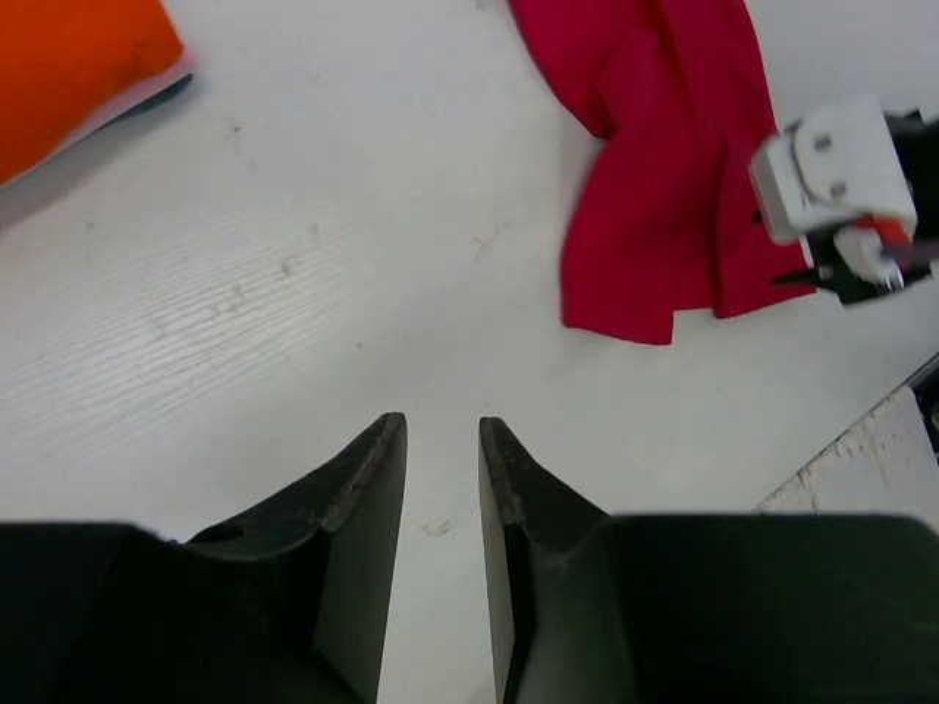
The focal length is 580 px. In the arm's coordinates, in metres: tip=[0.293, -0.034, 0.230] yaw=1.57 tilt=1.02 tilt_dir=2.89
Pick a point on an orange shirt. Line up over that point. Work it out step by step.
Orange shirt: at (74, 68)
Going straight down, the gripper lands at: (324, 416)
Error right in the picture ≈ -0.121 m
Error up in the picture ≈ 0.148 m
Picture right, in the arm's axes = (cos(yaw), sin(yaw)) = (cos(1.57), sin(1.57)) = (0.001, 1.000)
Picture up, in the arm's axes = (-sin(yaw), cos(yaw)) = (-1.000, 0.001)
Move = error right · picture right + error up · picture up = -0.121 · (0.001, 1.000) + 0.148 · (-1.000, 0.001) = (-0.148, -0.121) m
New position = tip + move = (0.293, -0.034) + (-0.148, -0.121) = (0.145, -0.155) m
Length of the move = √((-0.148)² + (-0.121)²) = 0.191 m
Lined up already (within 0.02 m)? 0.191 ≥ 0.02, so no
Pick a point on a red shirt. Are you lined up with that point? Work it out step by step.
Red shirt: at (659, 178)
Going straight down, the gripper lands at: (324, 416)
Error right in the picture ≈ 0.235 m
Error up in the picture ≈ 0.176 m
Picture right, in the arm's axes = (cos(yaw), sin(yaw)) = (cos(1.57), sin(1.57)) = (0.001, 1.000)
Picture up, in the arm's axes = (-sin(yaw), cos(yaw)) = (-1.000, 0.001)
Move = error right · picture right + error up · picture up = 0.235 · (0.001, 1.000) + 0.176 · (-1.000, 0.001) = (-0.176, 0.235) m
New position = tip + move = (0.293, -0.034) + (-0.176, 0.235) = (0.117, 0.201) m
Length of the move = √((-0.176)² + 0.235²) = 0.294 m
Lined up (within 0.02 m)? 0.294 ≥ 0.02, so no
